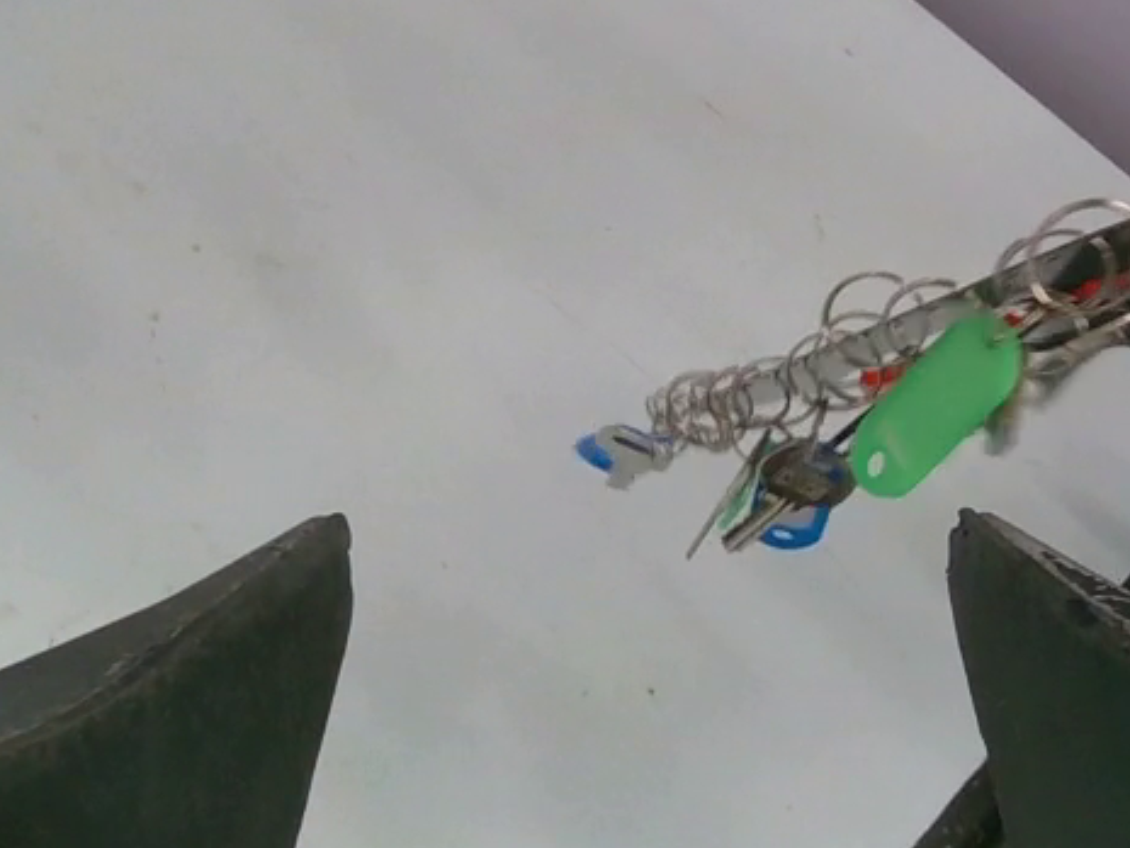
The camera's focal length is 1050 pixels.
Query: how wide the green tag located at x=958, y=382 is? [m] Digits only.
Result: 0.019
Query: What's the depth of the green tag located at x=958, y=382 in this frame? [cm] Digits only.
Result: 22.1
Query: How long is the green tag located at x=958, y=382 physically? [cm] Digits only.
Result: 4.9
